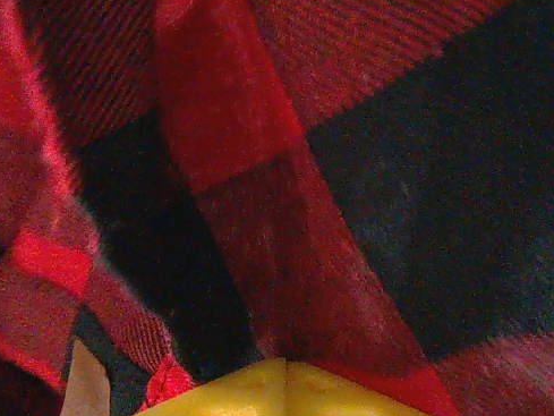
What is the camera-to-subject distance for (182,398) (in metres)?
0.072

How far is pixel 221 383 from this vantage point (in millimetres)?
78

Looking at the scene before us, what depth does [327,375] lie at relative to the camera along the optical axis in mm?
81

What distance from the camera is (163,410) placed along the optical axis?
0.069 m

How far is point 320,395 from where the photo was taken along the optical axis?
0.242 feet
